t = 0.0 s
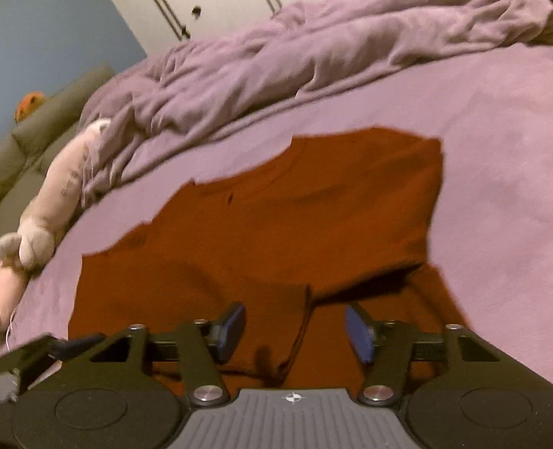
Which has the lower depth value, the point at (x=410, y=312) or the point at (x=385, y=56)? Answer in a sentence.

That's the point at (x=410, y=312).

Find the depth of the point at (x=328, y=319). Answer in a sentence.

It's roughly 18.0 cm from the lens.

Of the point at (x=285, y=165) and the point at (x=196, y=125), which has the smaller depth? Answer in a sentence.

The point at (x=285, y=165) is nearer the lens.

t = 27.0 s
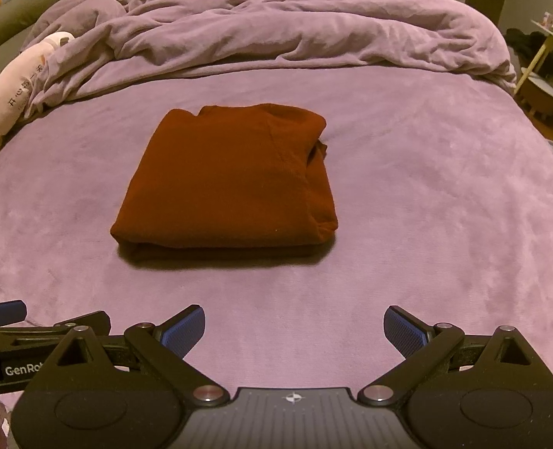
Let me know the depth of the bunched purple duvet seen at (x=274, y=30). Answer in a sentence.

I'd estimate 53.1 cm.

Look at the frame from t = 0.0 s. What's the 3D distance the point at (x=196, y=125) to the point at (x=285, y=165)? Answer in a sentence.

The distance is about 35.7 cm.

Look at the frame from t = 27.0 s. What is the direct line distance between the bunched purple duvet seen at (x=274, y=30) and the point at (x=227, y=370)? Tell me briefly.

63.4 cm

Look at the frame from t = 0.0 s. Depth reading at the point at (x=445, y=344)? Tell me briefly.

Roughly 7.2 cm from the viewpoint.

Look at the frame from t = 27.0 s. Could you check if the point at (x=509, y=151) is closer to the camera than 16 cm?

no

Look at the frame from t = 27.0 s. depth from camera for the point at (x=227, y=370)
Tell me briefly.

Around 22.4 cm.

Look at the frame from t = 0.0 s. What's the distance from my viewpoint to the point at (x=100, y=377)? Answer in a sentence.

I'd estimate 5.3 cm.

